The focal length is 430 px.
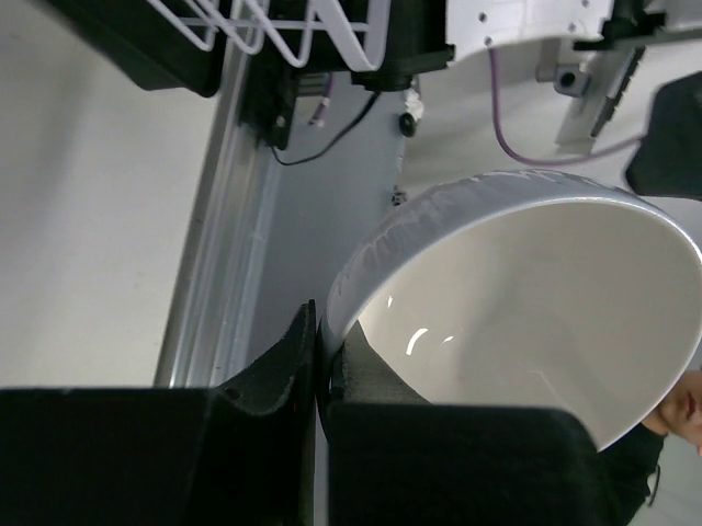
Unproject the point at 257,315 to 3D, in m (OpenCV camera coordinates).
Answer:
(-0.086, 0.046, 0.402)

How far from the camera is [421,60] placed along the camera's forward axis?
34.4cm

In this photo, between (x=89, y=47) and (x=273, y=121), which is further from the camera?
(x=273, y=121)

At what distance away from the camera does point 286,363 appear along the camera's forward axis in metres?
0.093

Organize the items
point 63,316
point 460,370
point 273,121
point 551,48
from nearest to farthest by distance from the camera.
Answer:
point 460,370
point 63,316
point 273,121
point 551,48

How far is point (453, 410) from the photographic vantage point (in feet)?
0.108

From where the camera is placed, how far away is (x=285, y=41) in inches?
14.25

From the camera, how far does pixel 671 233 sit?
114 mm

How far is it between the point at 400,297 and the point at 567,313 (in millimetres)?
64

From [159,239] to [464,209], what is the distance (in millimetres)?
233

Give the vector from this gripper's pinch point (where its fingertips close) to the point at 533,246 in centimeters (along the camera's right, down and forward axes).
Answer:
(7.3, -2.5, 0.7)

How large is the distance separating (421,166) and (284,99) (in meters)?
1.195

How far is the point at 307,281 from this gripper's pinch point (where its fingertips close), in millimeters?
356

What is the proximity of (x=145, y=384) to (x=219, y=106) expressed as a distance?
210mm

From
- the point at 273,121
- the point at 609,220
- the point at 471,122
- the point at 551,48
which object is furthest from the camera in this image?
the point at 471,122

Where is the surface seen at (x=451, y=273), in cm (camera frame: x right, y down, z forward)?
(4.0, 0.3, 16.7)

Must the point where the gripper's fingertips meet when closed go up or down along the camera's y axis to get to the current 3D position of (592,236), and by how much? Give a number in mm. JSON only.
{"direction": "up", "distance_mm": 27}

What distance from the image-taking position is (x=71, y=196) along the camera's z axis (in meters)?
0.223

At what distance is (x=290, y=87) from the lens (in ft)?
1.335

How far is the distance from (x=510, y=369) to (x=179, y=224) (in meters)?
0.234

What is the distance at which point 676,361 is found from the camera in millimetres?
135

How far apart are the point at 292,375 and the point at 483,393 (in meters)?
0.117

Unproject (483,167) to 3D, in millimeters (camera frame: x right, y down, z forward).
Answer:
(450, -332, 1442)

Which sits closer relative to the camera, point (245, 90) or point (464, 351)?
point (464, 351)

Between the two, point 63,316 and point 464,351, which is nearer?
point 464,351

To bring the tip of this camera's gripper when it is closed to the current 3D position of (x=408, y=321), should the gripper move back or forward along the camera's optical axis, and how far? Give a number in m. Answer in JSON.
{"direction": "forward", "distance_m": 0.023}

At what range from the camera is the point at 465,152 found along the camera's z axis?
1.367 m
